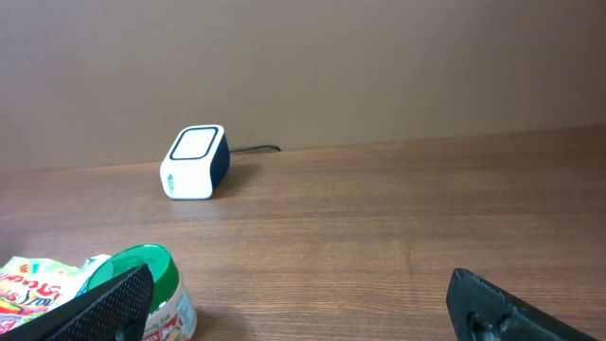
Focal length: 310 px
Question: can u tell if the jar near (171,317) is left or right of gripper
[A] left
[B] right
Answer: A

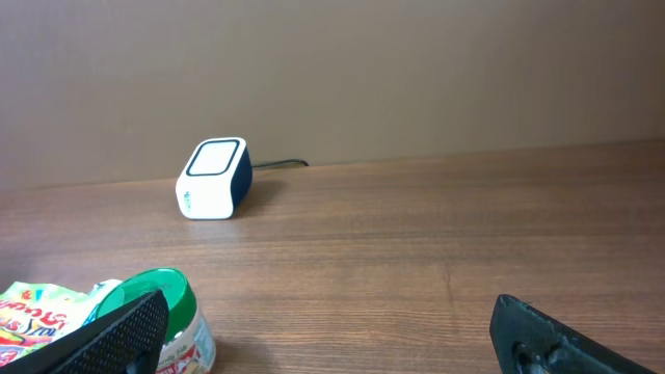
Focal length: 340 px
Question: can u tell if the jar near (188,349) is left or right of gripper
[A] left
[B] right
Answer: A

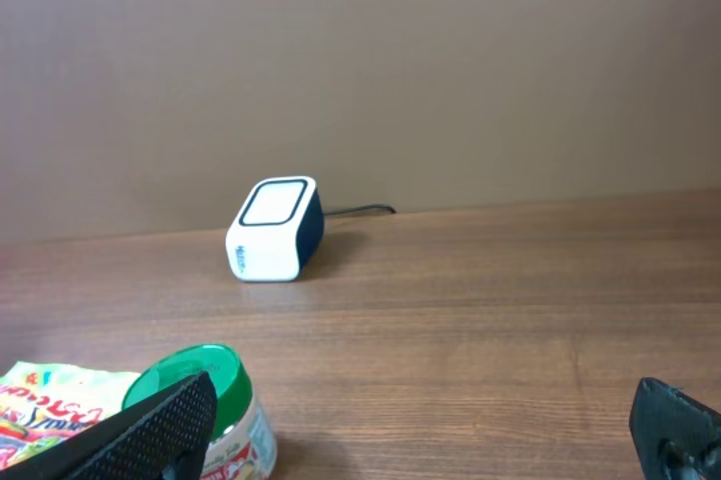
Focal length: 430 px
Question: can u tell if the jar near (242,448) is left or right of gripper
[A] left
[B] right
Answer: A

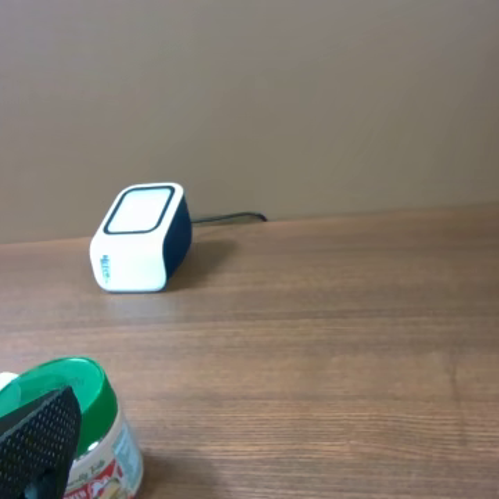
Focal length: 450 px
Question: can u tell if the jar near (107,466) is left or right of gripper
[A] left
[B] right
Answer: A

